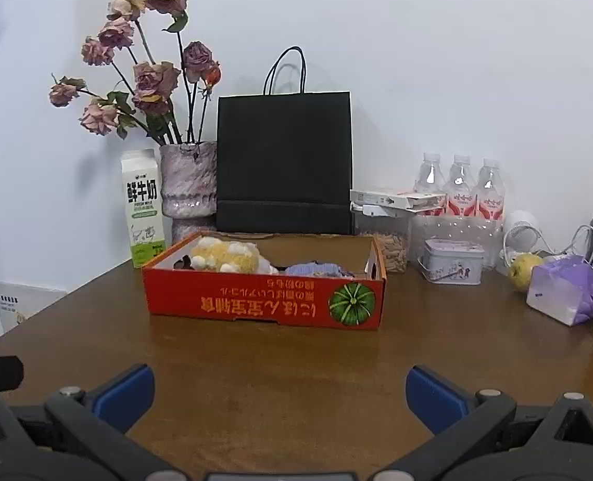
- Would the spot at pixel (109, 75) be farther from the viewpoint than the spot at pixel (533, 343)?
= Yes
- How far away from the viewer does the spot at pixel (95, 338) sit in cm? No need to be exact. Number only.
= 45
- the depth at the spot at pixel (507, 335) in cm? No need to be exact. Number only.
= 46
